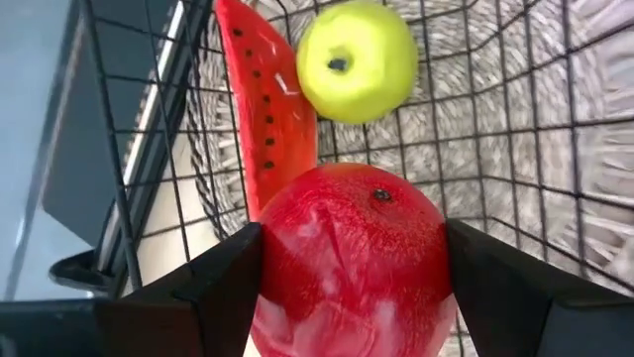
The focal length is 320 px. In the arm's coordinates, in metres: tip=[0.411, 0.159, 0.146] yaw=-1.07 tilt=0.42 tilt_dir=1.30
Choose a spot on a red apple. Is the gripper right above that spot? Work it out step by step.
Red apple: at (349, 260)
Going straight down, the gripper lands at: (349, 237)
Error right in the picture ≈ 0.004 m
Error up in the picture ≈ -0.002 m
Picture right, in the arm's axes = (cos(yaw), sin(yaw)) = (cos(-1.07), sin(-1.07)) = (0.480, -0.877)
Picture up, in the arm's axes = (-sin(yaw), cos(yaw)) = (0.877, 0.480)
Move = error right × picture right + error up × picture up = 0.004 × (0.480, -0.877) + (-0.002) × (0.877, 0.480) = (0.000, -0.004) m
New position = tip + move = (0.411, 0.159) + (0.000, -0.004) = (0.411, 0.155) m
Distance to move = √(0.000² + (-0.004)²) = 0.004 m
Lined up (within 0.02 m)? 0.004 < 0.02, so yes
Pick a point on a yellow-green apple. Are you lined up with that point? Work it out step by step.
Yellow-green apple: at (358, 60)
Going straight down, the gripper lands at: (349, 237)
Error right in the picture ≈ -0.011 m, after correcting for the viewing angle (in raw pixels, the point is right of the landing spot)
Error up in the picture ≈ 0.081 m
Picture right, in the arm's axes = (cos(yaw), sin(yaw)) = (cos(-1.07), sin(-1.07)) = (0.480, -0.877)
Picture up, in the arm's axes = (-sin(yaw), cos(yaw)) = (0.877, 0.480)
Move = error right × picture right + error up × picture up = -0.011 × (0.480, -0.877) + 0.081 × (0.877, 0.480) = (0.066, 0.049) m
New position = tip + move = (0.411, 0.159) + (0.066, 0.049) = (0.477, 0.208) m
Distance to move = √(0.066² + 0.049²) = 0.082 m
Lined up (within 0.02 m)? 0.082 ≥ 0.02, so no
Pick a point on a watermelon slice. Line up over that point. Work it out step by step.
Watermelon slice: at (264, 109)
Going straight down, the gripper lands at: (349, 237)
Error right in the picture ≈ -0.074 m
Error up in the picture ≈ 0.060 m
Picture right, in the arm's axes = (cos(yaw), sin(yaw)) = (cos(-1.07), sin(-1.07)) = (0.480, -0.877)
Picture up, in the arm's axes = (-sin(yaw), cos(yaw)) = (0.877, 0.480)
Move = error right × picture right + error up × picture up = -0.074 × (0.480, -0.877) + 0.060 × (0.877, 0.480) = (0.017, 0.094) m
New position = tip + move = (0.411, 0.159) + (0.017, 0.094) = (0.428, 0.253) m
Distance to move = √(0.017² + 0.094²) = 0.096 m
Lined up before the move (within 0.02 m)? 0.096 ≥ 0.02, so no
